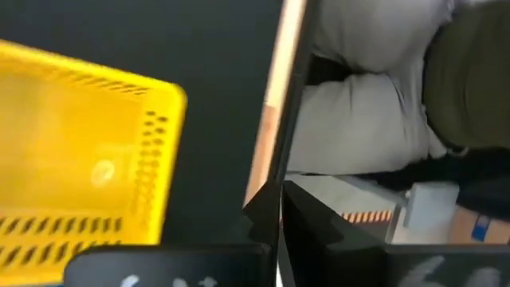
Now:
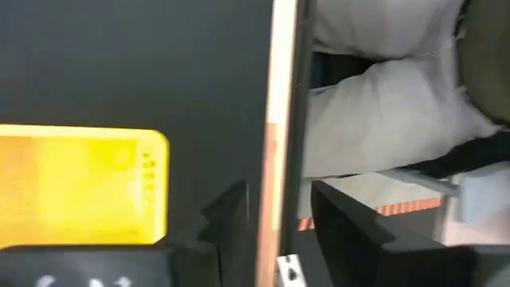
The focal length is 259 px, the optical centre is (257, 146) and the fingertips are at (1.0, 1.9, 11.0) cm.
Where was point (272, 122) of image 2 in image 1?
[270, 105]
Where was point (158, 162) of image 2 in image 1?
[170, 117]
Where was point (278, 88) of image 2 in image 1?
[279, 74]
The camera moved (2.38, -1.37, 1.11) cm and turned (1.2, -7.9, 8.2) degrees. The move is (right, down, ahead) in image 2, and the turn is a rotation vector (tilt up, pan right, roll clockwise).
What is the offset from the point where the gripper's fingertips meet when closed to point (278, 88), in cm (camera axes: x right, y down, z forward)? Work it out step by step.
Match in image 1: (279, 74)
Lens distortion: small
With the camera's turn undone = (279, 74) rotated by (-1.2, 7.9, -8.2) degrees = (305, 74)
Shift in x = 305 - 278 = 27 px
Pixels from centre = 305 - 257 = 48 px
Depth = (focal length · move right - pixels from centre · move ahead) / shift = (259 · 2.38 - 48 · 1.11) / 27 = (616.42 - 53.28) / 27 = 563.14 / 27 = 20.9 cm
Right of the camera = (x - centre x) · depth / focal length = (278 - 257) · 20.9 / 259 = 1.7 cm
Down from the camera = (y - centre y) · depth / focal length = (88 - 146) · 20.9 / 259 = -4.7 cm
From the fingertips = (right, down, depth) - fingertips = (1.7, -4.7, 20.9) - (1.0, 1.9, 11.0) = (0.7, -6.6, 9.9) cm
If I closed now, would that point be between the fingertips? no
